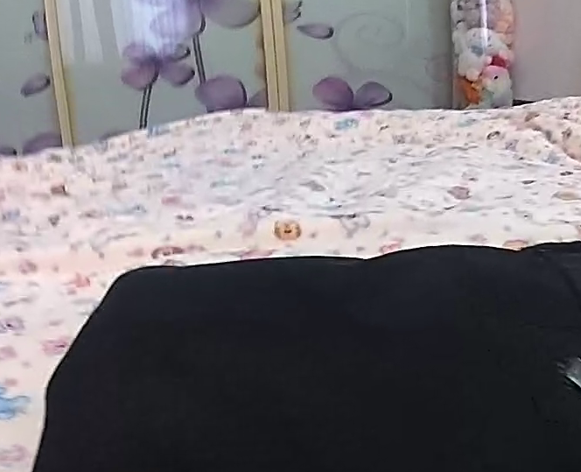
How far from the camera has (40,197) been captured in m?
0.701

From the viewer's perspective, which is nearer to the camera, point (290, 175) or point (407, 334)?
point (407, 334)

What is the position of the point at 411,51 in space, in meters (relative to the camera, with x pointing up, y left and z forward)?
(0.808, -0.529, 2.189)

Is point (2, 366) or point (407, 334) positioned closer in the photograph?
point (407, 334)

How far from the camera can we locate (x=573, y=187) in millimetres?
705

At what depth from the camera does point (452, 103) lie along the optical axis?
2278mm

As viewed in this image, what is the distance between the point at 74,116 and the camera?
2022 millimetres

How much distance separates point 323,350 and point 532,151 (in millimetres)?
842

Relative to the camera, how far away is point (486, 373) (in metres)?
0.232

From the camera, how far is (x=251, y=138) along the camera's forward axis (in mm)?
1076

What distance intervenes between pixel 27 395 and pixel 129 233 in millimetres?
274

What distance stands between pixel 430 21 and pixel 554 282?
214.9cm

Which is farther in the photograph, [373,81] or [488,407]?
[373,81]

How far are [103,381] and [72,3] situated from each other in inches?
82.13

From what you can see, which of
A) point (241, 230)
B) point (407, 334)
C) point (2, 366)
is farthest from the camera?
point (241, 230)

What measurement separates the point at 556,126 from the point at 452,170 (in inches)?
17.15

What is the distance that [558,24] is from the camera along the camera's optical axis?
1649mm

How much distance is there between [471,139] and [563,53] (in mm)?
1028

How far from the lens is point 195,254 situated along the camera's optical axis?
469mm

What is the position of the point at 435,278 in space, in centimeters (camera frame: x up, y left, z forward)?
(-2.2, -8.2, 29.8)

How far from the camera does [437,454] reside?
0.184 metres

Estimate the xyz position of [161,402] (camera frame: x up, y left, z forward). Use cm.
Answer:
(-6.8, 5.3, 21.1)

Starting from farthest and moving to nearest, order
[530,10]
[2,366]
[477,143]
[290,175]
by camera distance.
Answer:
[530,10] > [477,143] > [290,175] > [2,366]
